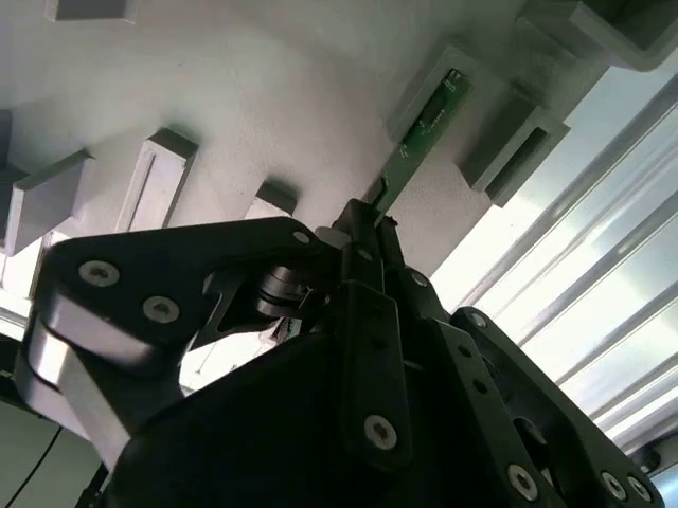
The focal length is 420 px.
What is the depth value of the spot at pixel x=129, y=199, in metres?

0.175 m

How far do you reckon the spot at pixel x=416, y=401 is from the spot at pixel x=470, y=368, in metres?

0.014 m

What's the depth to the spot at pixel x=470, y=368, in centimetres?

9.0 cm

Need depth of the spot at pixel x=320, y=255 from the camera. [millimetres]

122 mm

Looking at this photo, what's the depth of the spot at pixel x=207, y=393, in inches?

2.7 in

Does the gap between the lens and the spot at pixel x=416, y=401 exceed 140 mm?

no

